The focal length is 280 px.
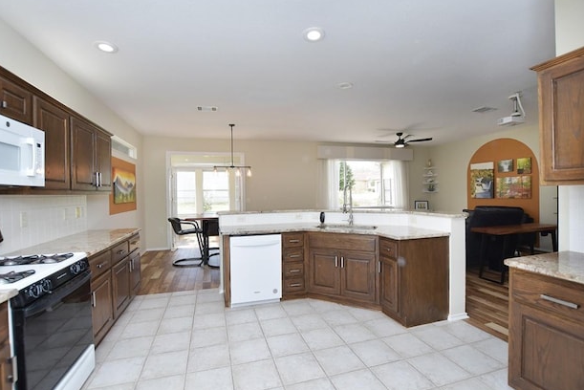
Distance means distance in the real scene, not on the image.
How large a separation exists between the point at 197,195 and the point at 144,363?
4.95 metres

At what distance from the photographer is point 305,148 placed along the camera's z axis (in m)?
6.98

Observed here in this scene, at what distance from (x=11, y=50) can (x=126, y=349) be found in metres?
2.48

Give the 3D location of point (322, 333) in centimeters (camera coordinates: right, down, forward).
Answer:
(27, 124, 255)

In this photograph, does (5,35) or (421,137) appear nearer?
(5,35)

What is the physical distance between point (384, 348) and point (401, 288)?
1.87 feet

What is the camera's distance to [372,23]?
209cm

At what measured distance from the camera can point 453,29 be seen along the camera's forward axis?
219 centimetres

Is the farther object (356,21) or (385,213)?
(385,213)

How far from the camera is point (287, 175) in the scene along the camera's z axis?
684 centimetres

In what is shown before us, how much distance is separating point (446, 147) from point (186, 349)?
7.62m

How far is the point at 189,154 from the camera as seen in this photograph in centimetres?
619

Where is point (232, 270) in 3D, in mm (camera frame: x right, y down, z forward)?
(-646, 824, 3057)

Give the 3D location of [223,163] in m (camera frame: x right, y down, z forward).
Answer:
(-1.73, -0.78, 7.04)

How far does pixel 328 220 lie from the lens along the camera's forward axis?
146 inches

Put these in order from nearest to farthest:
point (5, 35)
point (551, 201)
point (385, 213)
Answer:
point (5, 35), point (385, 213), point (551, 201)

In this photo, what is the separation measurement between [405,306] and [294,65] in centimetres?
251

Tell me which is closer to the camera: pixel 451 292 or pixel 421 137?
pixel 451 292

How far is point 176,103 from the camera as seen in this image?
12.5ft

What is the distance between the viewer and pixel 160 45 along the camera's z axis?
2.32m

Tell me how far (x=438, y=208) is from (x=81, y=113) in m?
8.09

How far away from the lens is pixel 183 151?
20.3ft

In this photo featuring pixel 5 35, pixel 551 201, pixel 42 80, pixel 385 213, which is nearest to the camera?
pixel 5 35
